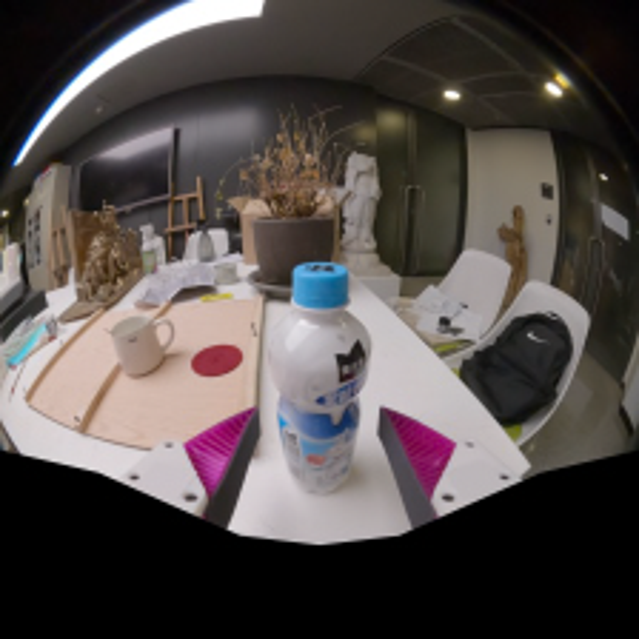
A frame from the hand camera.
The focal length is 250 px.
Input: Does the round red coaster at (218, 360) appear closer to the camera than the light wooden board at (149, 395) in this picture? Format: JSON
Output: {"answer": false}
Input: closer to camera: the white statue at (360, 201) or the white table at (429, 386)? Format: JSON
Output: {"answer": "white table"}
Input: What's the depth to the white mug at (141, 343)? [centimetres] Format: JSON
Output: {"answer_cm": 32.0}
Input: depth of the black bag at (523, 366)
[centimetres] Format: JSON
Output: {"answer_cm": 54.8}
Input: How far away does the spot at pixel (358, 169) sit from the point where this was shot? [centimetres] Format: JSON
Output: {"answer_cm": 204.4}
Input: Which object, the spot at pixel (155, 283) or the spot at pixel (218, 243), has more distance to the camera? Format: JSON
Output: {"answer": "spot at pixel (218, 243)"}
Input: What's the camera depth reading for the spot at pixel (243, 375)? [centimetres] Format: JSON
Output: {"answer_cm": 35.7}
